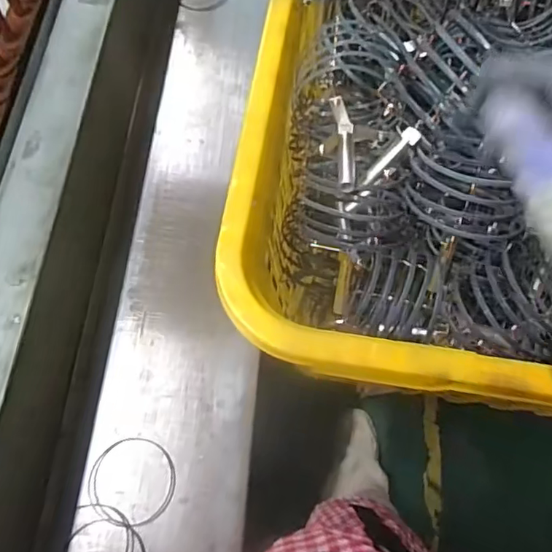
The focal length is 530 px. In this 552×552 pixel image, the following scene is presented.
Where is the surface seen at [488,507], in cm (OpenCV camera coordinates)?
(56.0, 60.8, 138.7)

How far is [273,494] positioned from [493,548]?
0.846m

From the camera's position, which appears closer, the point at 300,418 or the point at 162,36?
the point at 300,418

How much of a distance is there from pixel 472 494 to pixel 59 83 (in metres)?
1.371

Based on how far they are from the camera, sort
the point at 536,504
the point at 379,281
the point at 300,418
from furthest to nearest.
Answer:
1. the point at 536,504
2. the point at 300,418
3. the point at 379,281

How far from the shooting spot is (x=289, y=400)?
2.881 ft

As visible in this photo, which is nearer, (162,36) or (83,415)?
(83,415)

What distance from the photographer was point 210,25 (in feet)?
3.678

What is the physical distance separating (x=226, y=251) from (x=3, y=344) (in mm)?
341

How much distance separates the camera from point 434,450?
1470 millimetres

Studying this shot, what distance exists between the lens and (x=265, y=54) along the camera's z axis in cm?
54.4

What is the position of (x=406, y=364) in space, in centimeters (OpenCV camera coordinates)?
(10.3, 7.0, 41.7)

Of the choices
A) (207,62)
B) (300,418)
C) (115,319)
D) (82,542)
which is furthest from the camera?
(207,62)

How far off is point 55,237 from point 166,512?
40.5cm

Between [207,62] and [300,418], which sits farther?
[207,62]

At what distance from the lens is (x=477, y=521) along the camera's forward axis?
54.56 inches

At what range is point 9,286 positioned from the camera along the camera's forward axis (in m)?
0.661

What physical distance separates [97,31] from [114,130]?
0.516 ft

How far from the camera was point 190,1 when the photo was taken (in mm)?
1141

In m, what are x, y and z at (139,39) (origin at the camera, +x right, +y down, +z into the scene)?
(-0.267, -0.465, 1.034)

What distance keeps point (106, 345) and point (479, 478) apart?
1.101 m

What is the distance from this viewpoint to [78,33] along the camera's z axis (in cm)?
83.6

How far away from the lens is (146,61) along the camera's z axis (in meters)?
1.058
